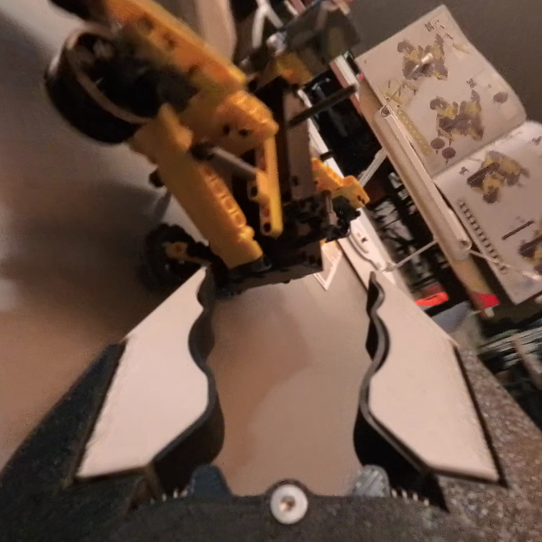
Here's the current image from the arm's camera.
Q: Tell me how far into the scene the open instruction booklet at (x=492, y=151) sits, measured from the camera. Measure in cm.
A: 37.4
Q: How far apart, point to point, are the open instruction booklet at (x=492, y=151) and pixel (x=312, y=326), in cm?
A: 30.5
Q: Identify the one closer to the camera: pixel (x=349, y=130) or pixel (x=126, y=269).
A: pixel (x=126, y=269)
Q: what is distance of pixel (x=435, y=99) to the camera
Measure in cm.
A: 40.4
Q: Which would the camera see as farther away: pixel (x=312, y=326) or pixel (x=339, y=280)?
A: pixel (x=339, y=280)
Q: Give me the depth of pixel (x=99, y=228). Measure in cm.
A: 19.1
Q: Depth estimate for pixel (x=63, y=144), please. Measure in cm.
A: 20.6
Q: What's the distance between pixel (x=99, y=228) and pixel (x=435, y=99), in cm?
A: 41.5
